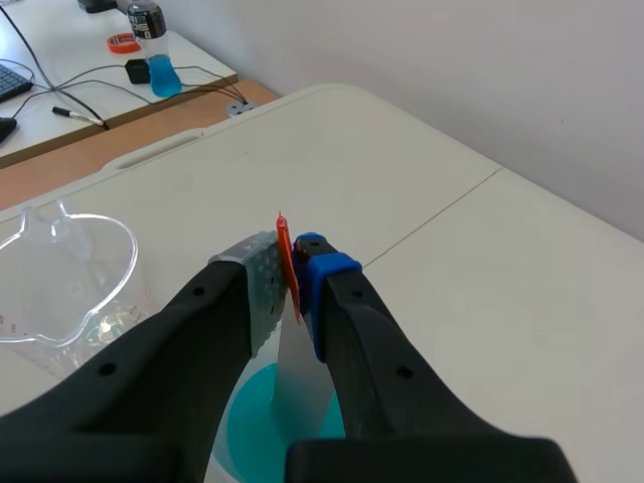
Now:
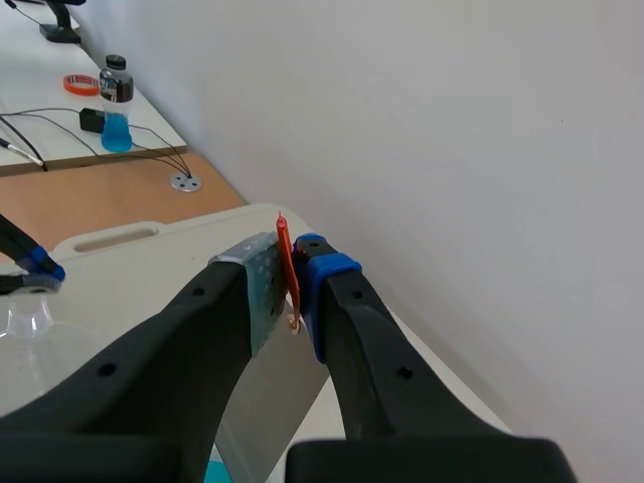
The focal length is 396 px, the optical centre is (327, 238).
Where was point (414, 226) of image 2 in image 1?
[515, 65]
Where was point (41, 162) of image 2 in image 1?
[101, 121]
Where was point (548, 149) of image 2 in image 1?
out of view
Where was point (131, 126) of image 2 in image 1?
[177, 68]
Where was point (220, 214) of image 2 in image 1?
[269, 105]
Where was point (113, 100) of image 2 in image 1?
[147, 37]
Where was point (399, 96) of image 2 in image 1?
out of view
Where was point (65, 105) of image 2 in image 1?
[111, 62]
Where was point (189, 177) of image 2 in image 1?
[245, 103]
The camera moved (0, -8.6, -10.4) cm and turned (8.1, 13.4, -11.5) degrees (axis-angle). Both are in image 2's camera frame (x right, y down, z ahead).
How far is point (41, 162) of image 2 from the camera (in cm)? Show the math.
Match in image 1: (101, 121)
Lens distortion: small
Without the rotation = (101, 121) rotated by (-8.1, -13.4, 11.5) degrees = (0, 107)
Disparity in y = 107 - 162 = -55 px
Pixels from centre = 107 - 238 = -131 px
Depth = (focal length × move down - pixels from centre × move ahead) / disparity = (396 × (-8.6) - (-131) × (-10.4)) / (-55) = (-3405.6 - 1362.4) / (-55) = -4768 / (-55) = 86.7 cm
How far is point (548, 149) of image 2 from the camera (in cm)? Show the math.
Match in image 1: out of view, so can't triangulate
Estimated depth ≈ 49.6 cm
